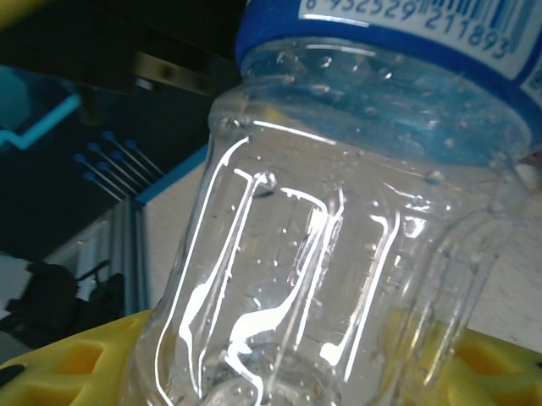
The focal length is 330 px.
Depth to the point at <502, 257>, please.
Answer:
approx. 288 mm
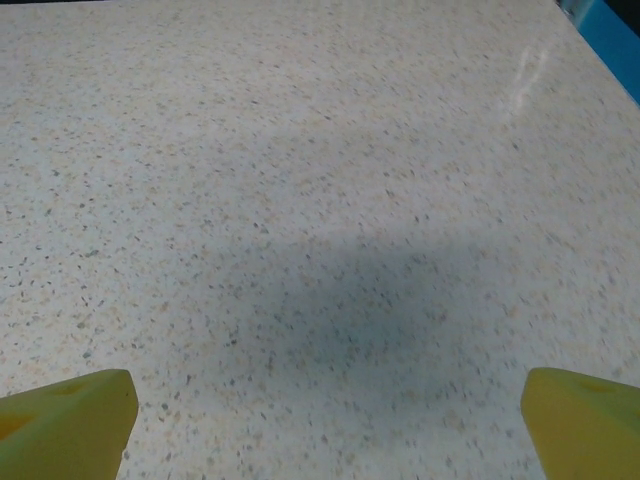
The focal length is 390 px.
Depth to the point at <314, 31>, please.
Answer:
approx. 346 mm
